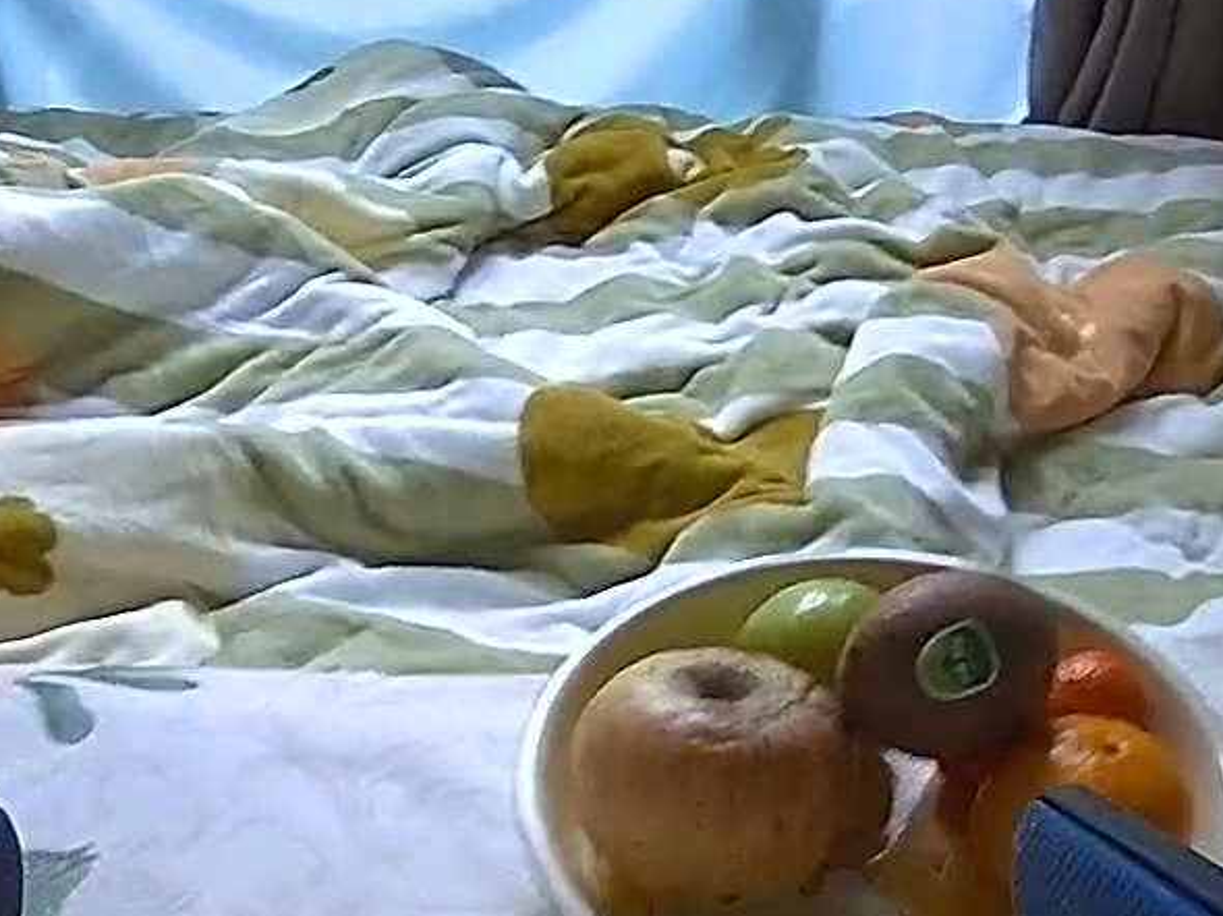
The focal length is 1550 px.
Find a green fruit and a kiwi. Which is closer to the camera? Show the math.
Green fruit: at (807, 620), depth ≈ 41.6 cm
Kiwi: at (946, 668), depth ≈ 36.4 cm
Comparison: 36.4 < 41.6
Closer to the camera: kiwi
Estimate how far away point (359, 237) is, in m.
1.124
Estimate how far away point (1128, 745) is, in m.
0.365
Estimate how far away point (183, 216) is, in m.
1.038
